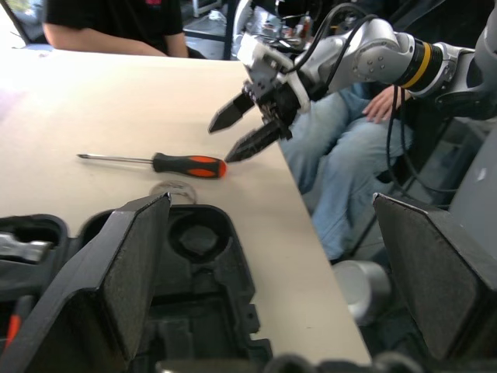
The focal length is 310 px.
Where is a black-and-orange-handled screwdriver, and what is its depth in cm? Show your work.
Position in the image: (197, 166)
Opposite edges: (82, 153), (226, 169)
Size in pixels = √((226 - 82)² + (169 - 153)²) = 145 px
Physical size ≈ 18.4 cm
Distance = focal length · physical size / size in pixels = 310 · 18.4 / 145 = 39.3 cm
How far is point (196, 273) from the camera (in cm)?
26.7
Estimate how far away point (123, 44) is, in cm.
88.9
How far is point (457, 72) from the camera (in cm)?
36.7
